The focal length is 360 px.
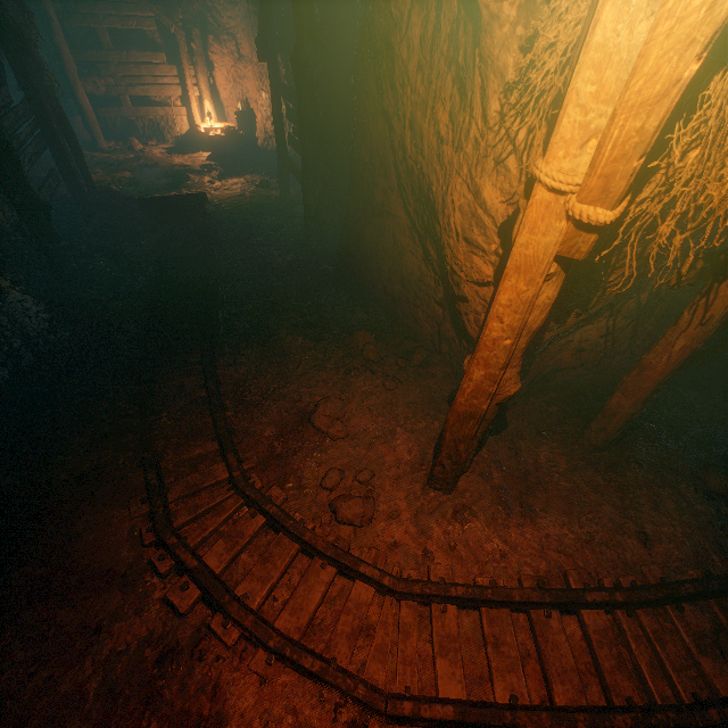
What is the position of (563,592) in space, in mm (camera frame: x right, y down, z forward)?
(1620, 1850, 2953)

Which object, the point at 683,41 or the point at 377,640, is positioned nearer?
the point at 683,41

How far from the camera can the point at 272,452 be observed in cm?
392

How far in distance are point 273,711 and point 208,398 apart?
2.95 metres

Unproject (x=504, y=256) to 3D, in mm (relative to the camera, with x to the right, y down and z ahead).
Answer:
(1188, -909, 3078)

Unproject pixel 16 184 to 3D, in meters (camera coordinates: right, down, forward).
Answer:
(-4.68, -2.41, 4.91)

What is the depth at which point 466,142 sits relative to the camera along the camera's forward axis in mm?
2938

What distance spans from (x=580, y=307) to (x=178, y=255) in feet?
21.5

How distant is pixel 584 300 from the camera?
3.17 meters

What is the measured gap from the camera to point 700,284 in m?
3.96

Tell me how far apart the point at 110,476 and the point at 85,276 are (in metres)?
4.04

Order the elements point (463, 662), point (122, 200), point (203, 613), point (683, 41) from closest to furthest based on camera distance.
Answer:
1. point (683, 41)
2. point (463, 662)
3. point (203, 613)
4. point (122, 200)

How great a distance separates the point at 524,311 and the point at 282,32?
737 centimetres

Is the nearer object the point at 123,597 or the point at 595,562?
the point at 123,597

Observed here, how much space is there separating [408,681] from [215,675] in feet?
4.51

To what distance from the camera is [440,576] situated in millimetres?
3074

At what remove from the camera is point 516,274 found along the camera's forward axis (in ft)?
6.57

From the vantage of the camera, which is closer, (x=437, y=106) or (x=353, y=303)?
(x=437, y=106)

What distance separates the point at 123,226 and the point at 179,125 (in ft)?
22.2

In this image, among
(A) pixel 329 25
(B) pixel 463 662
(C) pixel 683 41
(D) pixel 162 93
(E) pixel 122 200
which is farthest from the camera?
(D) pixel 162 93

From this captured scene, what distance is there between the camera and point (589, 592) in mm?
2963

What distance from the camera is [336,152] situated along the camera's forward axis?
5926 mm

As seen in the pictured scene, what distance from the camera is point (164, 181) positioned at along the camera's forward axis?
9.63 m
